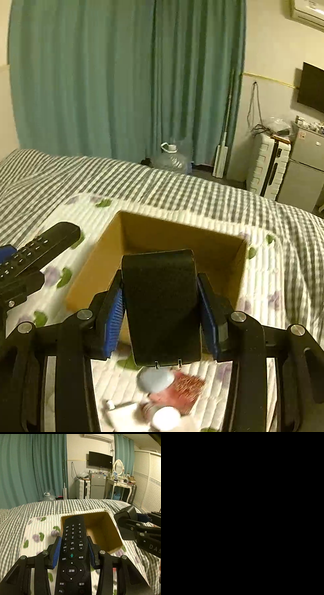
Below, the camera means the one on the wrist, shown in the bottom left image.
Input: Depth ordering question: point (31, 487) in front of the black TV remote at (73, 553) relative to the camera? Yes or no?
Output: No
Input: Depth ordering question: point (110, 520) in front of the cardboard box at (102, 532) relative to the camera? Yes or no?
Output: Yes
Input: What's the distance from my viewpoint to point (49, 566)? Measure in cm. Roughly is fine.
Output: Approximately 6 centimetres
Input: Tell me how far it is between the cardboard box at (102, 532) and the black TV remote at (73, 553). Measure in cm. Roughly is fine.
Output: Approximately 34 centimetres
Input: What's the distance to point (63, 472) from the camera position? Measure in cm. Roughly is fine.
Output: Approximately 188 centimetres
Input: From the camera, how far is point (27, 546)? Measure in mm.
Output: Approximately 264 millimetres
